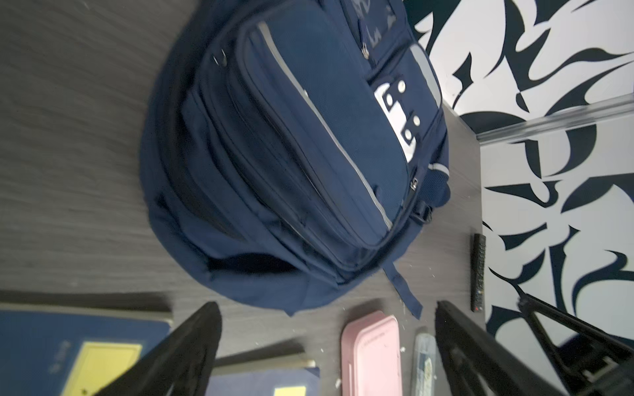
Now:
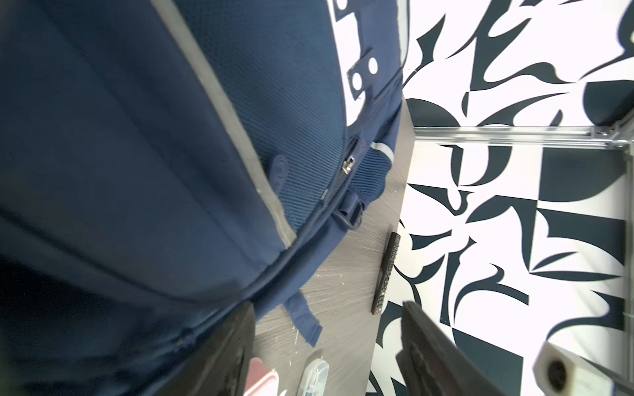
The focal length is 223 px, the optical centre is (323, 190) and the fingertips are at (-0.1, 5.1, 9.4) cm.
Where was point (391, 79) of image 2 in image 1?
[433, 120]
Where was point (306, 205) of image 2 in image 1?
[394, 209]
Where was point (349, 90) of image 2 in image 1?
[404, 142]
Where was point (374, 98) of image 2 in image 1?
[422, 138]
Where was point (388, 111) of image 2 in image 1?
[437, 140]
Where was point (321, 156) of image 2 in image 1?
[396, 183]
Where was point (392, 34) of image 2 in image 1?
[426, 95]
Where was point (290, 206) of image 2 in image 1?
[387, 209]
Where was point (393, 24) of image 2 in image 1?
[425, 89]
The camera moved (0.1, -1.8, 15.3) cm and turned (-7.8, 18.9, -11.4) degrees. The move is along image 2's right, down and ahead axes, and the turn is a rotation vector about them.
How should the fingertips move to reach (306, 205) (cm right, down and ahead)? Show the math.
Match in image 1: (394, 209)
Lens distortion: small
Corrected for the turn = (394, 209) rotated by (7.8, -18.9, 11.4) degrees = (316, 184)
Disparity in y = 184 − 205 = -21 px
Pixels from centre = 184 − 190 = -6 px
Depth = (focal length × move down − pixels from centre × move ahead) / disparity = (223 × (-1.8) − (-6) × 15.3) / (-21) = (-401.4 − (-91.8)) / (-21) = -309.6 / (-21) = 14.7 cm
Right of the camera = (x − centre x) × depth / focal length = (306 − 323) × 14.7 / 223 = -1.1 cm
Down from the camera = (y − centre y) × depth / focal length = (205 − 190) × 14.7 / 223 = 1.0 cm
From the fingertips = (right, down, depth) − fingertips = (-1.1, 1.0, 14.7) − (-0.1, 5.1, 9.4) = (-1.0, -4.1, 5.3) cm
Between the fingers? no
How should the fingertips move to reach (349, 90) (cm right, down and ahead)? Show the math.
Match in image 1: (404, 142)
Lens distortion: small
Corrected for the turn = (404, 142) rotated by (7.8, -18.9, 11.4) degrees = (339, 123)
Disparity in y = 123 − 90 = 33 px
Pixels from centre = 123 − 190 = -67 px
Depth = (focal length × move down − pixels from centre × move ahead) / disparity = (223 × (-1.8) − (-67) × 15.3) / 33 = (-401.4 − (-1025.1)) / 33 = 623.7 / 33 = 18.9 cm
Right of the camera ≈ 2.2 cm
Down from the camera ≈ -7.9 cm
From the fingertips = (right, down, depth) − fingertips = (2.2, -7.9, 18.9) − (-0.1, 5.1, 9.4) = (2.3, -13.0, 9.5) cm
Between the fingers? no
